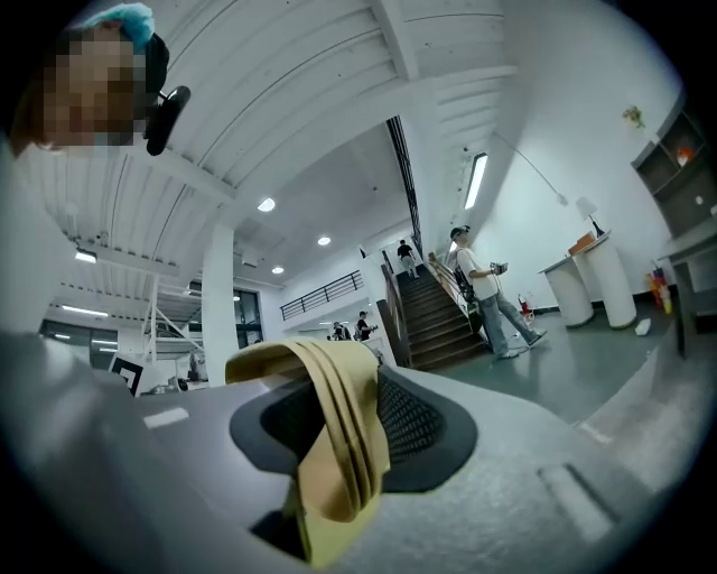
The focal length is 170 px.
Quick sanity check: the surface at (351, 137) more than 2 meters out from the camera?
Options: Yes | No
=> No
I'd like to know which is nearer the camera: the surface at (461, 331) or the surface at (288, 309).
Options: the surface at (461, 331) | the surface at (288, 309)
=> the surface at (461, 331)
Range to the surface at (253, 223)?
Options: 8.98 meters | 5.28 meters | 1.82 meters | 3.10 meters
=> 5.28 meters
